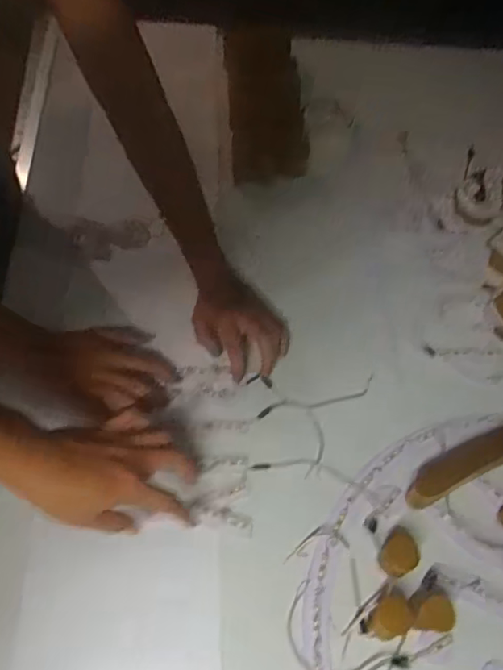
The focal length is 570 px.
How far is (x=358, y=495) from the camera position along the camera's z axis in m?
0.61

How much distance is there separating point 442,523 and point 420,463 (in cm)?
7.1

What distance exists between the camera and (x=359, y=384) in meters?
0.69

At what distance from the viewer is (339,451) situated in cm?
63.5

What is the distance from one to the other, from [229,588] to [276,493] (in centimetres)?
11.1

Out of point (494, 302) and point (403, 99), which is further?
point (403, 99)

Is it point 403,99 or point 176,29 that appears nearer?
point 176,29

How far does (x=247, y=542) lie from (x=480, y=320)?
0.43 meters

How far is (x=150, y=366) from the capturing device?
2.198 feet

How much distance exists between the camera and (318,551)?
568 mm

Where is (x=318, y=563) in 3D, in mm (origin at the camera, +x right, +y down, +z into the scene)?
(69, 235, 562)

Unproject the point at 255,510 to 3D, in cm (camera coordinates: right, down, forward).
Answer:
(0.5, 18.9, 59.5)

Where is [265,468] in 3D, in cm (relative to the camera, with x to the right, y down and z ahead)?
(1.6, 14.9, 62.4)

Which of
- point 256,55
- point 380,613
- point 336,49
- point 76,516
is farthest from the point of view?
point 336,49

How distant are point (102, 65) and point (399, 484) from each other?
0.54 metres

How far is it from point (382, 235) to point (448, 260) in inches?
3.98

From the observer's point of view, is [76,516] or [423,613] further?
[423,613]

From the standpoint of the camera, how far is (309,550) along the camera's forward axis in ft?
1.86

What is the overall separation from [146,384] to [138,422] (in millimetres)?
106

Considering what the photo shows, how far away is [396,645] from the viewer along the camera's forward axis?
20.53 inches

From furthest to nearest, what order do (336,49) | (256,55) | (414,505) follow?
(336,49) → (256,55) → (414,505)

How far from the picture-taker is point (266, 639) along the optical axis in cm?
52.7

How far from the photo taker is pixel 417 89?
123.4 cm
